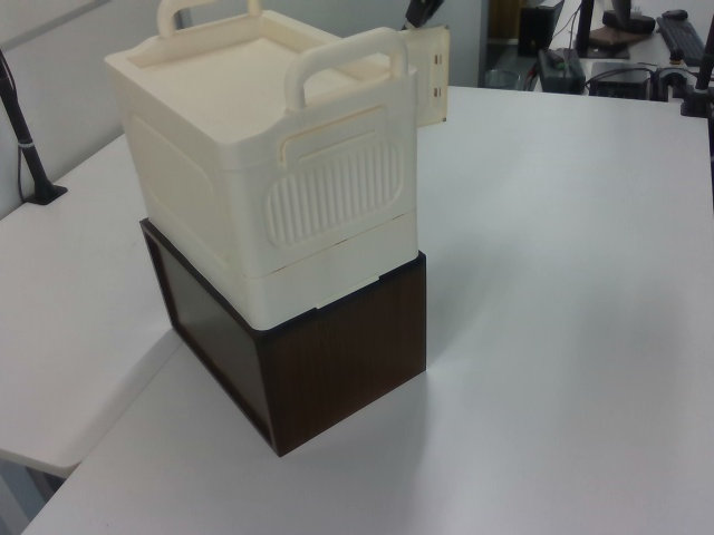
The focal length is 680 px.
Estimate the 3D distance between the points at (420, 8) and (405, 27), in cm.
6.5
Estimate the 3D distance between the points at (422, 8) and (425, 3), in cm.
1.0
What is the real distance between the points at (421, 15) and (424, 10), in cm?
1.4
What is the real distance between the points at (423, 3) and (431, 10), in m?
0.05
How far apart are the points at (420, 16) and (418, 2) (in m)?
0.03
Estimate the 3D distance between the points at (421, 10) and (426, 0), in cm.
2.0
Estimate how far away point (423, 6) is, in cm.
98.8
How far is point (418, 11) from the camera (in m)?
1.00
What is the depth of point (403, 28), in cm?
106.9
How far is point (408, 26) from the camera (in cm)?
105.9
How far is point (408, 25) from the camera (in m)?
1.06
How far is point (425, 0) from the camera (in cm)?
98.3
